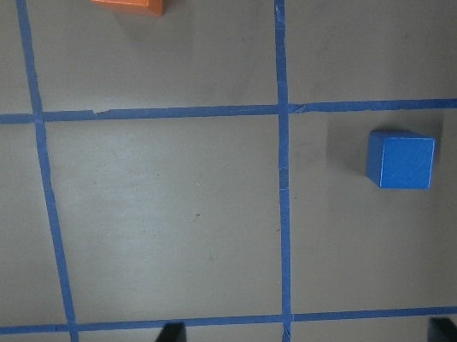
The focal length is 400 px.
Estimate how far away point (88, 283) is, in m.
0.440
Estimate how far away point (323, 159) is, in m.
0.417
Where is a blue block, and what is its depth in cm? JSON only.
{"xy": [399, 164], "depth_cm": 37.0}
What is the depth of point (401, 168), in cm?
37.1
